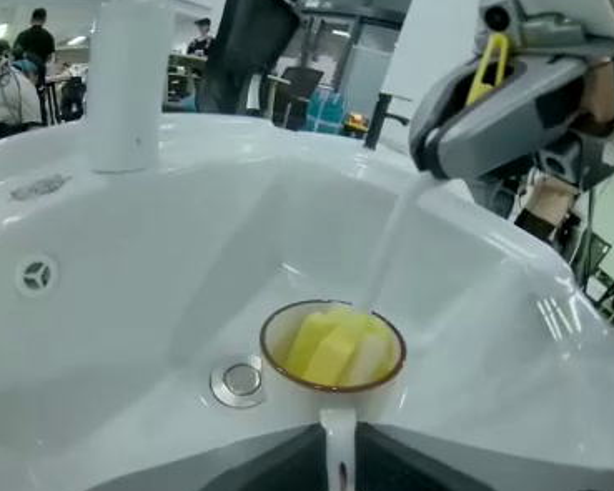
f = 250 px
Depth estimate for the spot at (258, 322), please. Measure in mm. Estimated at 280 mm.
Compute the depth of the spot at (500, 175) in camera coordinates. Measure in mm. Depth: 150 mm.
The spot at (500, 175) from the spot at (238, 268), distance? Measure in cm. Close to 25.9 cm.
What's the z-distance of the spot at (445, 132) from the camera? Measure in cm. 10.6 cm or so.
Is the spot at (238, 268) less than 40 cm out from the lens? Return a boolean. true
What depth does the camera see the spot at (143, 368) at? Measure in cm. About 18.1 cm from the camera.
